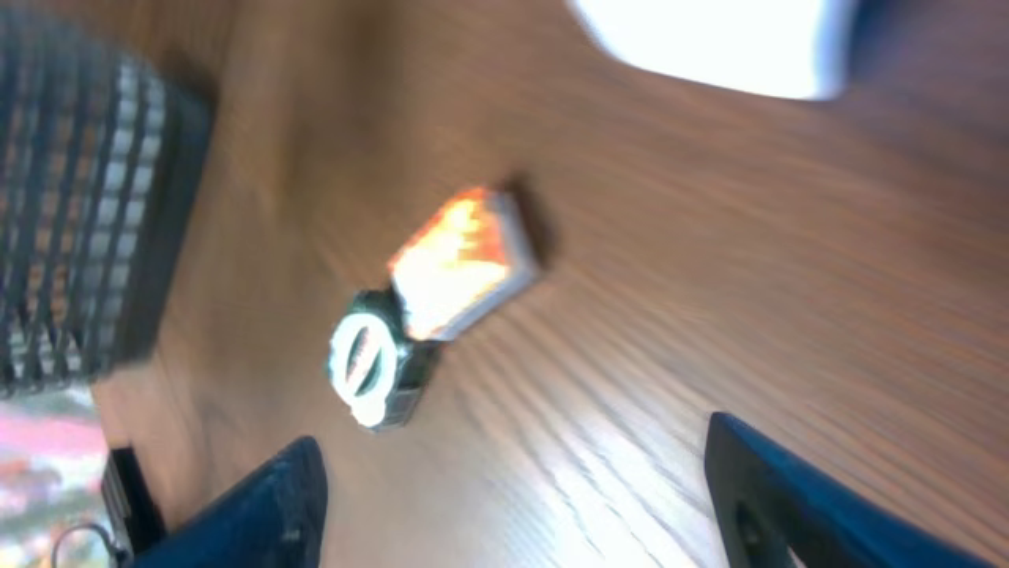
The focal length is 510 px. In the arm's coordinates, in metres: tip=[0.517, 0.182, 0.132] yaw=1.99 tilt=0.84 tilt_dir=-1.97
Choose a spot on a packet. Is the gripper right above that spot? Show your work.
Packet: pixel (462, 264)
Spot straight below the gripper: (711, 410)
Gap right in the picture ~ -0.105 m
Gap up in the picture ~ 0.066 m
Picture right, in the arm's axes = (cos(yaw), sin(yaw)) = (cos(1.99), sin(1.99)) = (-0.407, 0.913)
Picture up, in the arm's axes = (-sin(yaw), cos(yaw)) = (-0.913, -0.407)
Move = gap right * picture right + gap up * picture up = -0.105 * (-0.407, 0.913) + 0.066 * (-0.913, -0.407) = (-0.018, -0.123) m
Goal = tip + move = (0.517, 0.182) + (-0.018, -0.123) = (0.499, 0.059) m
Distance to move = sqrt((-0.018)**2 + (-0.123)**2) = 0.124 m
Lined up (within 0.02 m)? 0.124 >= 0.02, so no
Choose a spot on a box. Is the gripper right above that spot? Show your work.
Box: pixel (376, 366)
Spot straight below the gripper: (711, 410)
Gap right in the picture ~ -0.181 m
Gap up in the picture ~ 0.015 m
Picture right, in the arm's axes = (cos(yaw), sin(yaw)) = (cos(1.99), sin(1.99)) = (-0.407, 0.913)
Picture up, in the arm's axes = (-sin(yaw), cos(yaw)) = (-0.913, -0.407)
Move = gap right * picture right + gap up * picture up = -0.181 * (-0.407, 0.913) + 0.015 * (-0.913, -0.407) = (0.060, -0.171) m
Goal = tip + move = (0.517, 0.182) + (0.060, -0.171) = (0.577, 0.011) m
Distance to move = sqrt(0.060**2 + (-0.171)**2) = 0.181 m
Lined up (within 0.02 m)? 0.181 >= 0.02, so no
